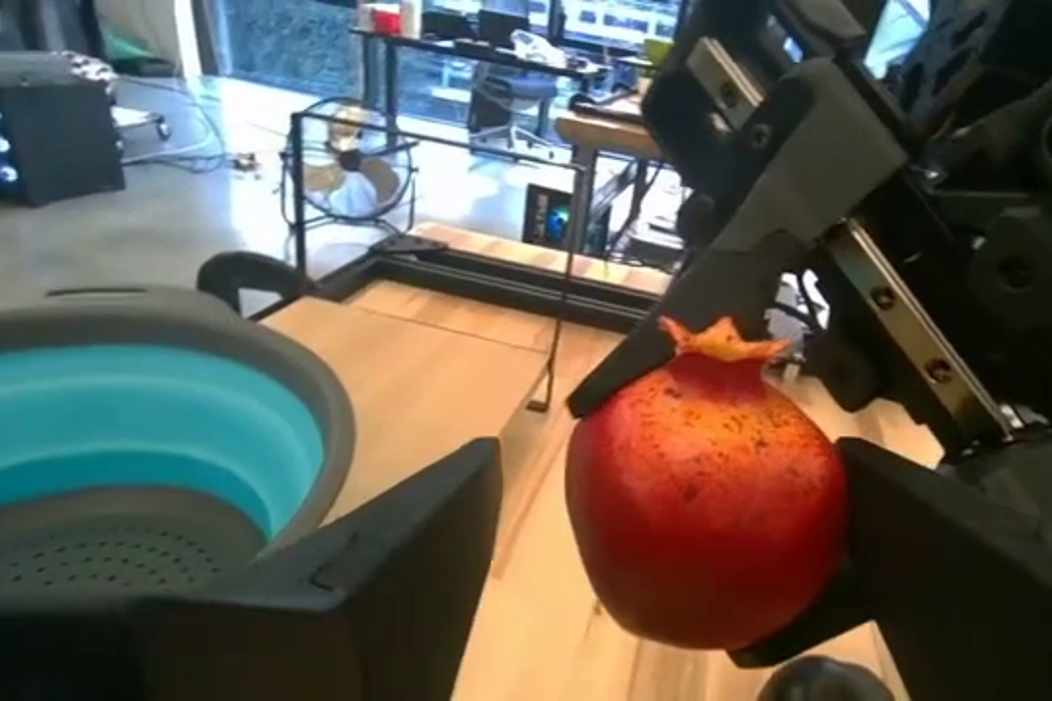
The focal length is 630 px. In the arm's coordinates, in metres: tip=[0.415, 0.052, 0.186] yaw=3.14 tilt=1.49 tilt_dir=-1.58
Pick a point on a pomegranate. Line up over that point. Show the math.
Pomegranate: pixel (704, 499)
Going straight down, the gripper lands at: (678, 467)
Error right in the picture ≈ 0.001 m
Error up in the picture ≈ -0.020 m
Picture right, in the arm's axes = (cos(yaw), sin(yaw)) = (cos(3.14), sin(3.14)) = (-1.000, 0.002)
Picture up, in the arm's axes = (-sin(yaw), cos(yaw)) = (-0.002, -1.000)
Move = error right * picture right + error up * picture up = 0.001 * (-1.000, 0.002) + (-0.020) * (-0.002, -1.000) = (-0.001, 0.020) m
New position = tip + move = (0.415, 0.052) + (-0.001, 0.020) = (0.414, 0.072) m
Distance to move = sqrt((-0.001)^2 + 0.020^2) = 0.02002 m
Lined up to begin with (within 0.02 m)? 0.02002 >= 0.02, so no
